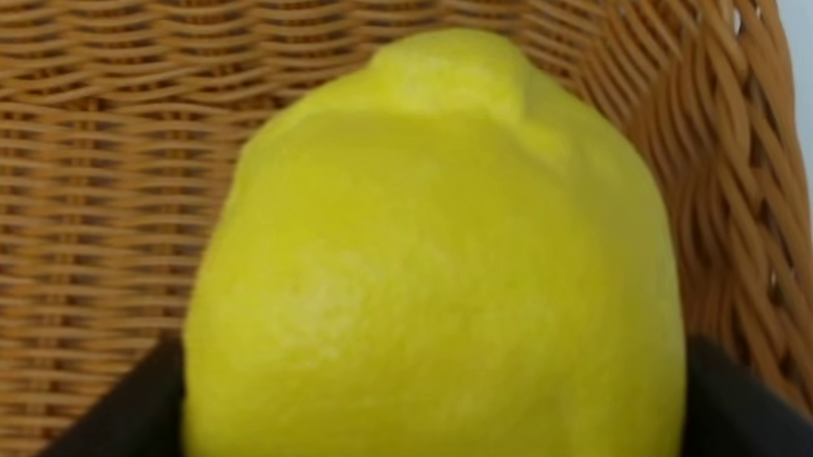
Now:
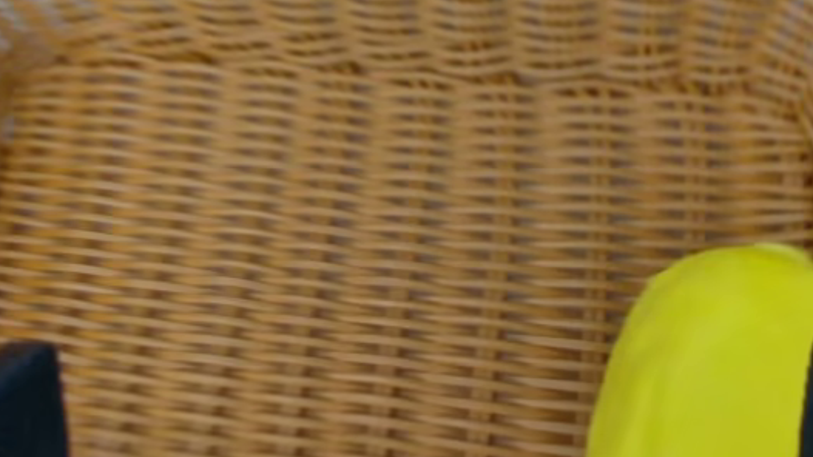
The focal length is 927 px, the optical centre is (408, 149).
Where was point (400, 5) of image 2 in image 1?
[133, 31]
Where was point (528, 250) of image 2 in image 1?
hidden
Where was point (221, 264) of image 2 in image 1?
out of view
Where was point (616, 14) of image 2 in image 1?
[366, 24]
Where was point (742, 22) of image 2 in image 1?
[499, 24]
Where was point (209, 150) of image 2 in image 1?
out of view
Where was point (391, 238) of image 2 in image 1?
[148, 290]
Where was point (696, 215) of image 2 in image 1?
hidden
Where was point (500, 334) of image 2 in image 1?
hidden
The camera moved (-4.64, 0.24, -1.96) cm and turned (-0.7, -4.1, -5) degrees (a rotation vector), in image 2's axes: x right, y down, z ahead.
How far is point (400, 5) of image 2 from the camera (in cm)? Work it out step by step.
In image 1: (133, 31)
Lens distortion: small
Without the rotation = (133, 31) rotated by (0.7, 4.1, 5) degrees = (215, 1)
Shift in x = 215 − 400 = -185 px
Pixels from centre = 215 − 408 = -193 px
Depth = (focal length × move right − pixels from centre × move ahead) ÷ shift = (927 × (-4.64) − (-193) × (-1.96)) ÷ (-185) = (-4301.28 − 378.28) ÷ (-185) = -4679.56 ÷ (-185) = 25.3 cm
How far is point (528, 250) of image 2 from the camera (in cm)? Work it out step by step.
In image 1: hidden, so can't triangulate
Estimated depth ≈ 25.0 cm
